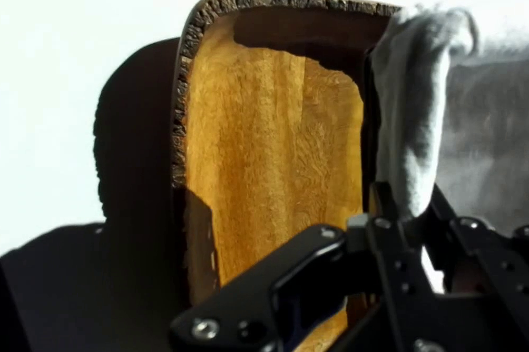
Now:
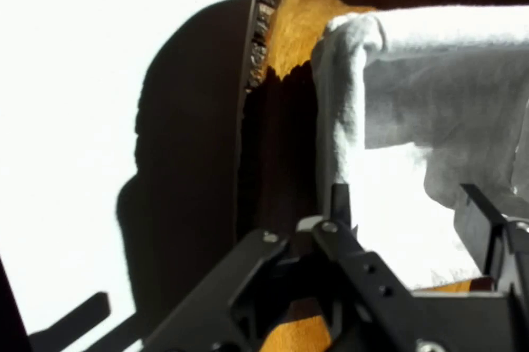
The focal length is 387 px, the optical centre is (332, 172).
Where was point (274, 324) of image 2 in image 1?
on the gripper
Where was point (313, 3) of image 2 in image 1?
[221, 52]
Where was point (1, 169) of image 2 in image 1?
out of view
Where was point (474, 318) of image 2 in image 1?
on the gripper
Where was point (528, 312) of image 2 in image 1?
on the gripper
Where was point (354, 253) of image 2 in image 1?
on the gripper
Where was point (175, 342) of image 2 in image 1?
on the gripper
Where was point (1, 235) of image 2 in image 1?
out of view
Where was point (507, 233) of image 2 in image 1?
on the gripper
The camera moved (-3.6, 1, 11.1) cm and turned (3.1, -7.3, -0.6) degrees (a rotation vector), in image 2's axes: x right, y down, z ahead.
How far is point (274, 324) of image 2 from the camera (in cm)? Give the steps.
Match in image 1: it moves with the camera, so can't triangulate
Depth by eye ≈ 11.6 cm
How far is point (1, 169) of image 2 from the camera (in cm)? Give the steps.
Match in image 1: out of view, so can't triangulate
Depth by eye ≈ 23.0 cm
